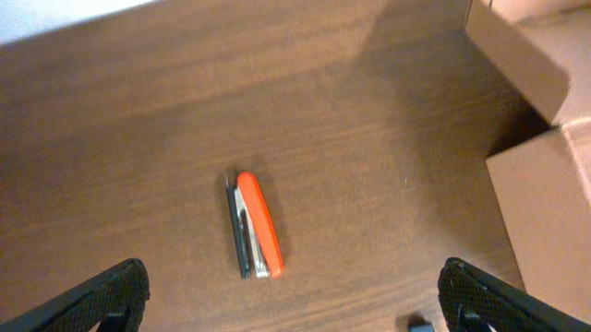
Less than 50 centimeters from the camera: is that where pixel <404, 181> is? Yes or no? yes
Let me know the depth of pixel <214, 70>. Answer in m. 0.353 meters
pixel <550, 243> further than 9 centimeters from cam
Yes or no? yes
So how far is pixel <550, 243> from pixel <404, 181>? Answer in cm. 12.3 centimeters
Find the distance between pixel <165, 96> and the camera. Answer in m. 0.354 meters
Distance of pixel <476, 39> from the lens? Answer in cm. 26.8 centimeters
